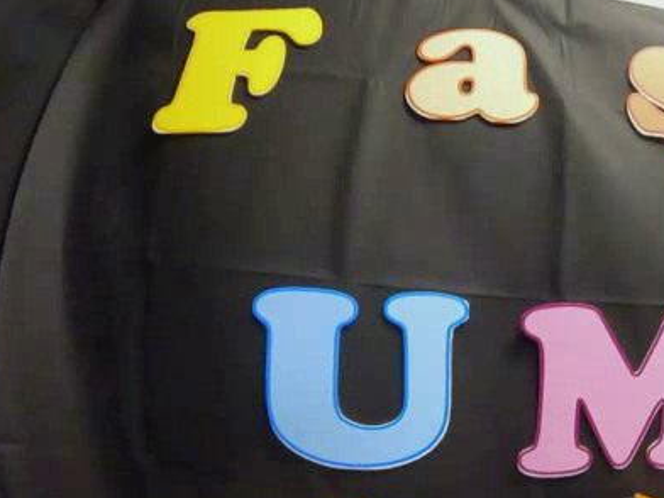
The distance from the camera to point (248, 215) is 88.9 centimeters.
The straight-line distance between point (630, 77) and point (634, 48) is 8.9 centimeters.
Measured point to point, point (171, 158) and point (426, 310) are 55.4 centimeters apart.
